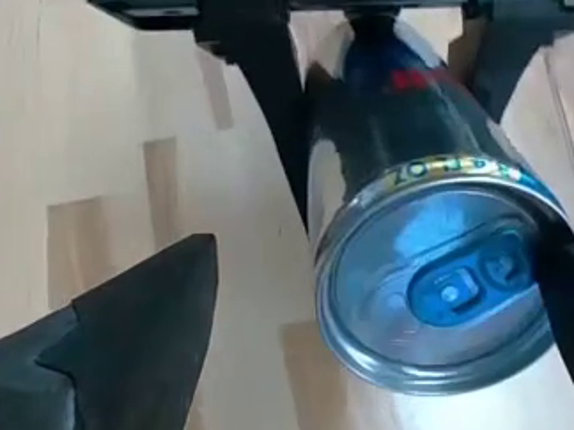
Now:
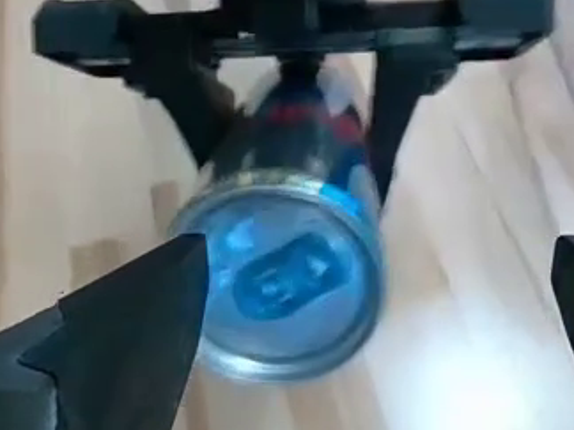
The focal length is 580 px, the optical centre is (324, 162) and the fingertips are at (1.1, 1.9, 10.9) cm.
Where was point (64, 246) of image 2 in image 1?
[41, 204]
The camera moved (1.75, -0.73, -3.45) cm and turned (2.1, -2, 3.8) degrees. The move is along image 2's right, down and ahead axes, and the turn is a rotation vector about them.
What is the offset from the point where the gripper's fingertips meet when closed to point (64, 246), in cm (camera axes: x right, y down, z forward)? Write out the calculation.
Match in image 1: (41, 204)
Lens distortion: small
Corrected for the turn = (41, 204) rotated by (-2.1, 2, -3.8) degrees = (69, 242)
Parallax in x = 69 - 64 = 5 px, too small to triangulate
Depth by eye ~ 29.1 cm
Right of the camera ~ -13.2 cm
Down from the camera ~ 4.3 cm
Offset = (right, down, depth) - fingertips = (-13.2, 4.3, 29.1) - (1.1, 1.9, 10.9) = (-14.3, 2.4, 18.2) cm
Between the fingers? no
